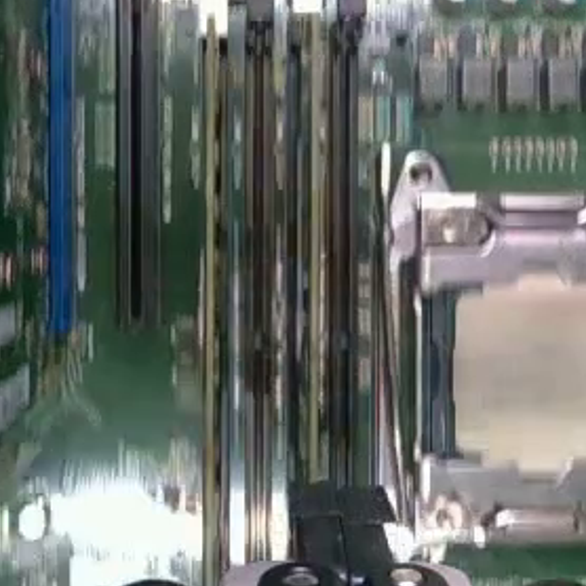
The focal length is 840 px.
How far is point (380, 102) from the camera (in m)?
0.202
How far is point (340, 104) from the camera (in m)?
0.199
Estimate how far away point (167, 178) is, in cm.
20.0
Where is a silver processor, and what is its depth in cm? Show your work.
Location: (540, 367)
Endpoints: (544, 277), (544, 473)
Apparent size = 473 - 277 = 196 px
Physical size ≈ 4.7 cm
Distance from the camera = focal length · physical size / apparent size = 840 · 4.7 / 196 = 20.1 cm
